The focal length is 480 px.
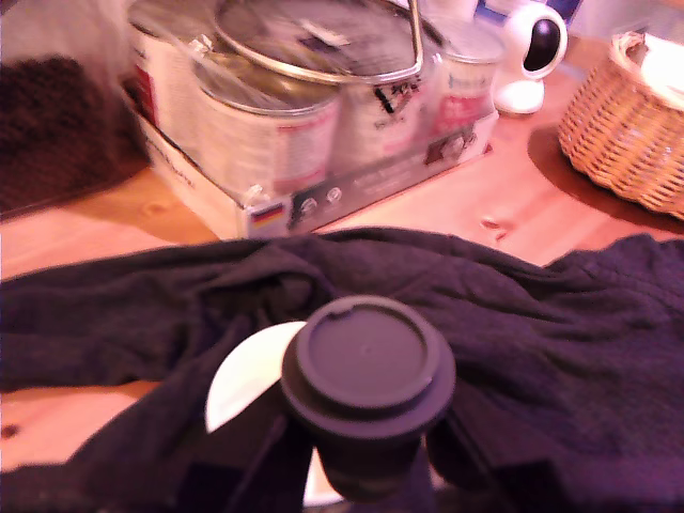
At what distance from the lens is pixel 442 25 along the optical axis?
0.437m

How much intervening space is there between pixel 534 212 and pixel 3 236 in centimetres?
44.8

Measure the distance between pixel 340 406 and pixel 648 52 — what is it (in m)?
0.549

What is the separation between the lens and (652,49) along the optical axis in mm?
483

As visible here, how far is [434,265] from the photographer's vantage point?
345 mm

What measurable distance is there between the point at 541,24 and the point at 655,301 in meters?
0.362

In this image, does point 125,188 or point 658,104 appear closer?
point 125,188

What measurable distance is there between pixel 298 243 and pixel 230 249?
0.052 metres

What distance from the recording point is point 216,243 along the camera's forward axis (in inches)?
13.26

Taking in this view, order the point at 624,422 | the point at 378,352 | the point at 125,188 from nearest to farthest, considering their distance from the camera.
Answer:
the point at 378,352 < the point at 624,422 < the point at 125,188

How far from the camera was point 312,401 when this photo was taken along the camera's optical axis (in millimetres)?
81

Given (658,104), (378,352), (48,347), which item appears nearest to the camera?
(378,352)

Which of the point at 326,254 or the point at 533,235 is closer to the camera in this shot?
the point at 326,254

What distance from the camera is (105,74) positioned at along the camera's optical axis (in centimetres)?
39.1

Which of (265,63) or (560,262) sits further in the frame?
(560,262)

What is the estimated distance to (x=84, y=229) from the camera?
362 millimetres

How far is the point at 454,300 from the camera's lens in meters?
0.348

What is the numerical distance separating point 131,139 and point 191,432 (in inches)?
10.83

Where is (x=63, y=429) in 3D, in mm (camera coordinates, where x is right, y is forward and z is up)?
(-151, 261, -91)

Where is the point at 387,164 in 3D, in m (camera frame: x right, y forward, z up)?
(0.036, 0.409, 0.082)

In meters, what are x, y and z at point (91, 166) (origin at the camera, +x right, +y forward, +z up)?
(-0.198, 0.379, 0.074)

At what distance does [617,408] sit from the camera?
0.306 meters

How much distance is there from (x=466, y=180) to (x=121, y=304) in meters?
0.341
